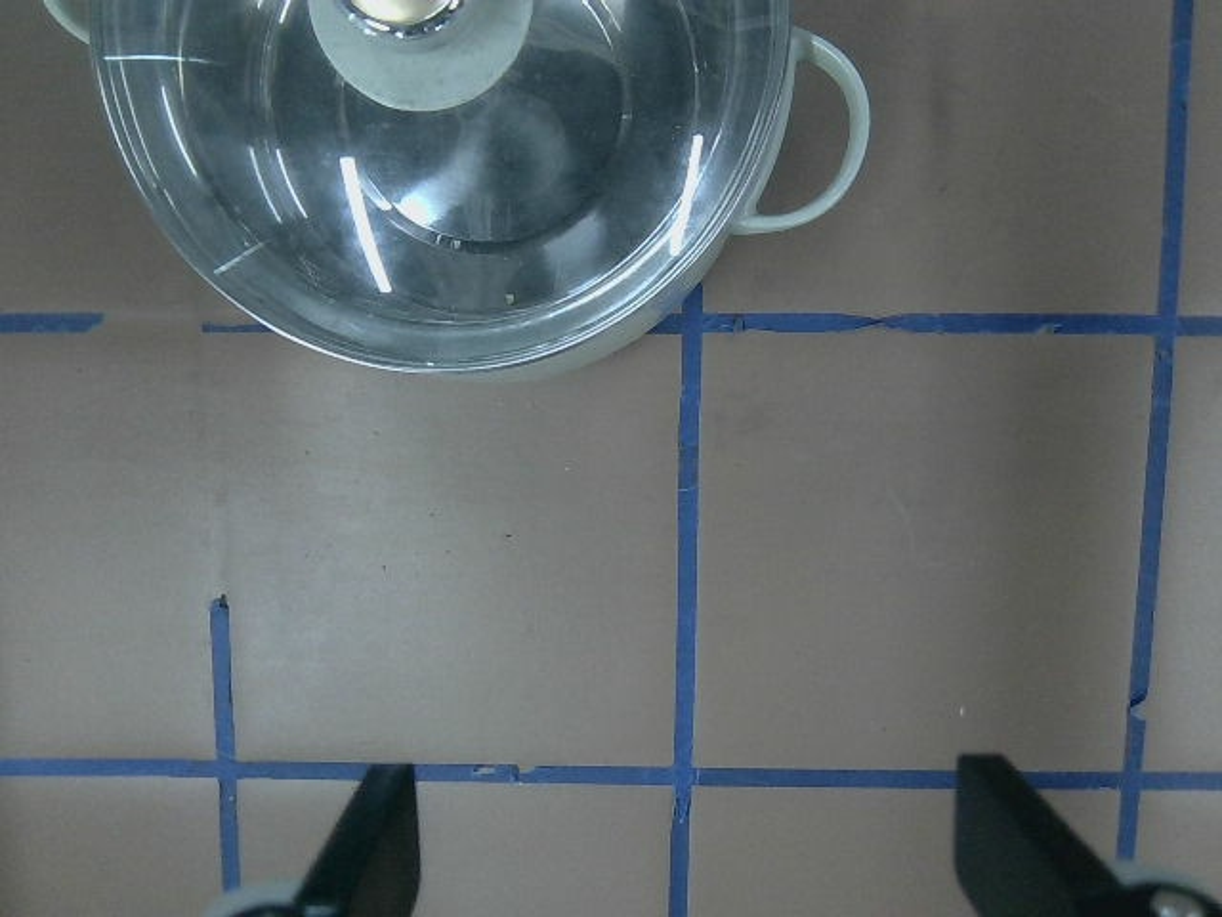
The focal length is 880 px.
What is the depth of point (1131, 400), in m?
0.444
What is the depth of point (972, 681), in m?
0.461
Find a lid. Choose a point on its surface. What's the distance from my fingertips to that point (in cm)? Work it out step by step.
Where the fingertips would meet: pixel (682, 784), depth ≈ 16.0 cm
Lid: pixel (442, 172), depth ≈ 41.3 cm
Ahead = object depth - fingertip depth = 41.3 - 16.0 = 25.3 cm
Right of the fingertips ≈ -9.5 cm
Down from the fingertips ≈ -19.1 cm
Straight-line distance = √(ahead² + right² + down²) = √(25.3² + (-9.5)² + (-19.1)²) = 33.1 cm
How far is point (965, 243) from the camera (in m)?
0.437
